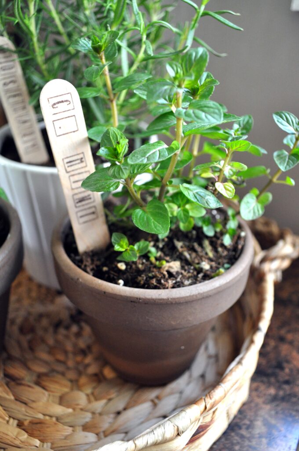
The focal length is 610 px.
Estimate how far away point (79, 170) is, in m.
0.392
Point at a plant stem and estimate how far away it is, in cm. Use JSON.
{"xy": [177, 152], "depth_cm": 35.9}
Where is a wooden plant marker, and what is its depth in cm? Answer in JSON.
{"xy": [73, 163], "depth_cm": 38.9}
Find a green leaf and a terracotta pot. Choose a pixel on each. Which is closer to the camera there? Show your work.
Green leaf: at (153, 152), depth ~ 34.0 cm
Terracotta pot: at (149, 315), depth ~ 37.7 cm
Compare the depths: 34.0 < 37.7
Answer: green leaf
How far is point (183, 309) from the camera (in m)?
0.378
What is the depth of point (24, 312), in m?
0.520
